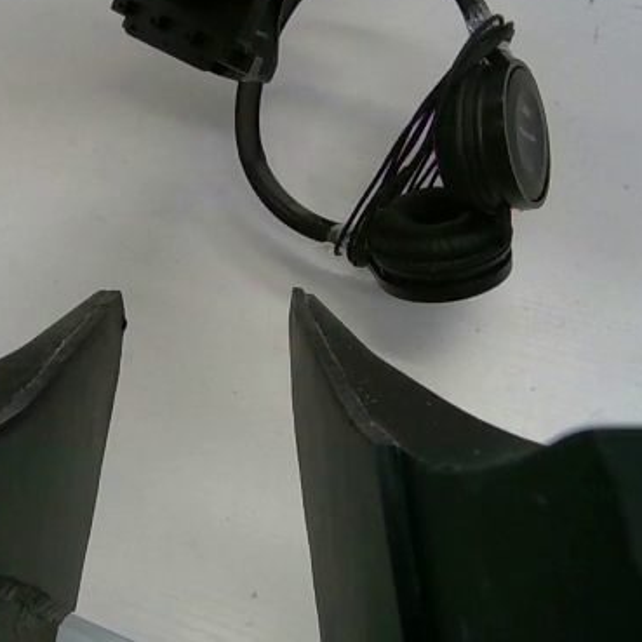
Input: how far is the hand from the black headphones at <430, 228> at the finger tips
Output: 18.7 centimetres away.
